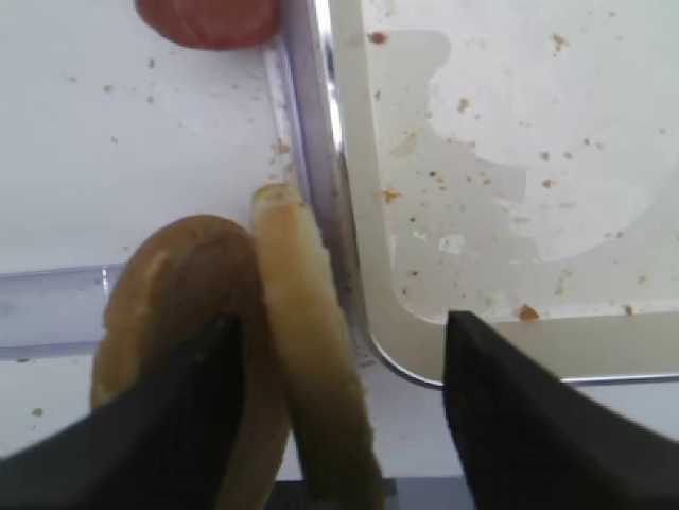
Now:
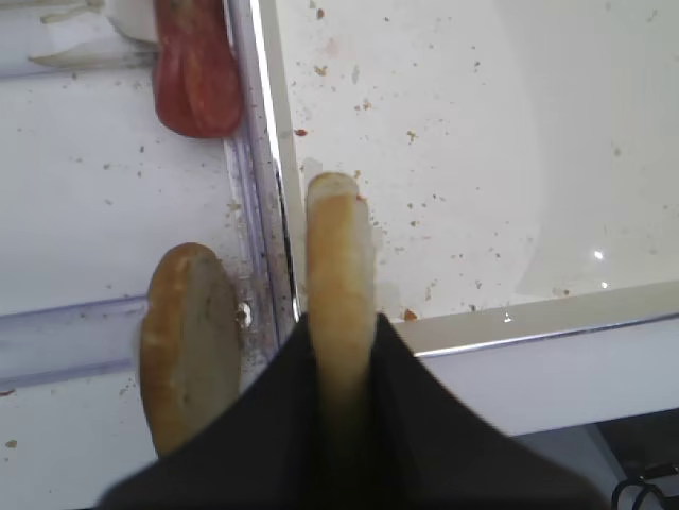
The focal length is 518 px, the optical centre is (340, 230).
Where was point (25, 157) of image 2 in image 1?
[8, 76]
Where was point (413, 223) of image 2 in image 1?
[547, 183]
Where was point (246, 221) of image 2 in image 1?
[298, 171]
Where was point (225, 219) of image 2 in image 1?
[269, 167]
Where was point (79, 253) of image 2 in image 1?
[85, 204]
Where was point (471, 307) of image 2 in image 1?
[625, 309]
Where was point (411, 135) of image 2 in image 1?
[557, 41]
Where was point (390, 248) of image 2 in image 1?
[508, 218]
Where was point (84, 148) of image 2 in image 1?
[77, 62]
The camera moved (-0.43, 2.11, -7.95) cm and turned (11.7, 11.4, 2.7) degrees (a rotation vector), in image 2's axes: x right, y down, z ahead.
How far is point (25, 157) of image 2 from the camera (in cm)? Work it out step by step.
Same point in image 1: (8, 76)
Lens distortion: small
Without the rotation = (8, 76) rotated by (-11.7, -11.4, -2.7) degrees = (-149, 190)
Shift in x = -149 - 25 = -174 px
Pixels from centre = -149 - 340 = -489 px
Depth = (focal length · move right - pixels from centre · move ahead) / shift = (518 · (-0.43) - (-489) · (-7.95)) / (-174) = (-222.74 - 3887.55) / (-174) = -4110.29 / (-174) = 23.6 cm
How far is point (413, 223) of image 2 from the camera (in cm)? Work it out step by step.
Same point in image 1: (547, 183)
Lens distortion: small
Without the rotation = (547, 183) rotated by (-11.7, -11.4, -2.7) degrees = (435, 282)
Shift in y = 282 - 223 = 59 px
Pixels from centre = 282 - 230 = 52 px
Depth = (focal length · move down - pixels from centre · move ahead) / shift = (518 · 2.11 - 52 · (-7.95)) / 59 = (1092.98 - (-413.4)) / 59 = 1506.38 / 59 = 25.5 cm
